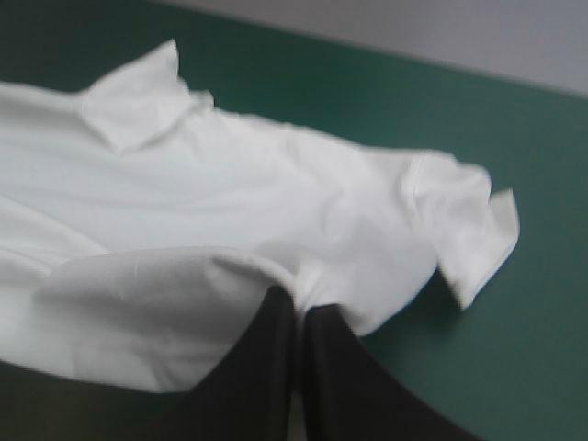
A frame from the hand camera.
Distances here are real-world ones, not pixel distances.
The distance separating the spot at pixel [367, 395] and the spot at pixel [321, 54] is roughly 644 mm.
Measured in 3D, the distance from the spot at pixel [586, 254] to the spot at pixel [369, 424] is 481 mm.
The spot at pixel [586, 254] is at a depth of 453 mm.
